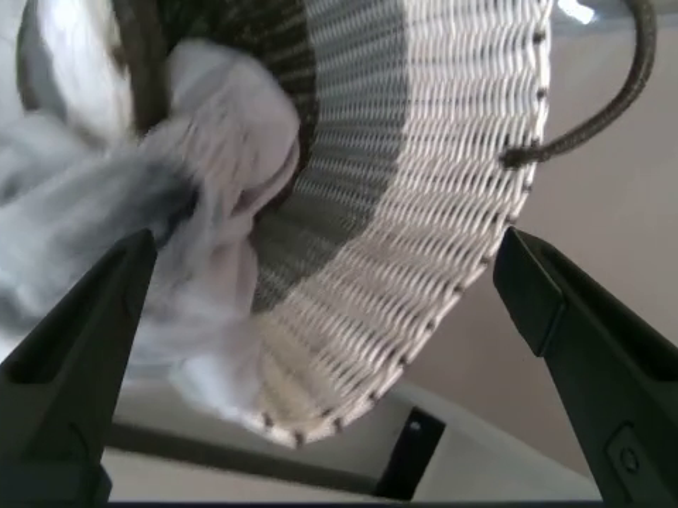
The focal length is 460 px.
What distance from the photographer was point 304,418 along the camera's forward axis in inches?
12.10

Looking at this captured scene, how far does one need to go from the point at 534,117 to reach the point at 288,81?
1.038ft

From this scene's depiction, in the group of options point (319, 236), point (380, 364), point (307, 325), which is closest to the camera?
point (380, 364)

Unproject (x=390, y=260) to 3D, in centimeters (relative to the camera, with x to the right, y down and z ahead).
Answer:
(4.4, 0.6, 40.9)

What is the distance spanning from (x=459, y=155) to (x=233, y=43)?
1.082 ft

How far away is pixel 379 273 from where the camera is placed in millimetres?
406

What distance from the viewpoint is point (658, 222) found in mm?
767

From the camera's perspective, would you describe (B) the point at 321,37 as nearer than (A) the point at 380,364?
No

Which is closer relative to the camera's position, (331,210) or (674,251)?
(331,210)

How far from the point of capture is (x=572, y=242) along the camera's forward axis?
0.822 metres

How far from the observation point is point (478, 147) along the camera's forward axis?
1.301ft

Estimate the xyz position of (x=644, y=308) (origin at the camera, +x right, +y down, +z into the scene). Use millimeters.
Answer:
(457, 82, 732)

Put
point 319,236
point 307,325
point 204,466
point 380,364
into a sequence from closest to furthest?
point 380,364 < point 307,325 < point 319,236 < point 204,466

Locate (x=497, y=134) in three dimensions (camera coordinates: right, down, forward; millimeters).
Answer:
(127, -96, 382)

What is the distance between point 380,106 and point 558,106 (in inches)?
22.35

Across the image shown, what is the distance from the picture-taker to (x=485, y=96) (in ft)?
1.275

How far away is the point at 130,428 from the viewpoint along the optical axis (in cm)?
62.6

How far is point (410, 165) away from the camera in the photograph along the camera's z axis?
0.451 metres

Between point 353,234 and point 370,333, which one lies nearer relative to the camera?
point 370,333

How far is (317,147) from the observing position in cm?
56.1

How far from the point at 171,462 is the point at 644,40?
737mm

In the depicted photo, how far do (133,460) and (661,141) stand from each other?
97.6cm

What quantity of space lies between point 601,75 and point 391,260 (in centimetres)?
73.5
